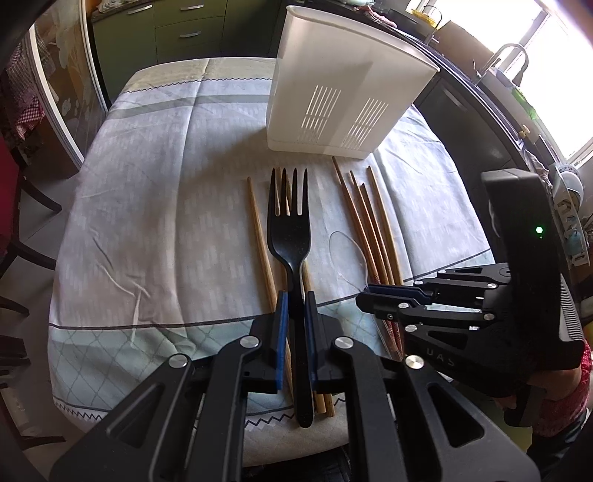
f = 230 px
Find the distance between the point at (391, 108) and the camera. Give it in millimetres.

Looks like 185 millimetres.

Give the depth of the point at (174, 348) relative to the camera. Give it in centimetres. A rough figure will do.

15 centimetres from the camera.

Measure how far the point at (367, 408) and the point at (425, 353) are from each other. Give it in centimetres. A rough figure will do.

Best guess: 7 centimetres.

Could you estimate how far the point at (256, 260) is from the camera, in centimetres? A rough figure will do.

Close to 19 centimetres.

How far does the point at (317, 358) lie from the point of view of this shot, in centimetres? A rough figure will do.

Looks like 7 centimetres.

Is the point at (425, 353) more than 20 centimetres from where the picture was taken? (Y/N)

N.

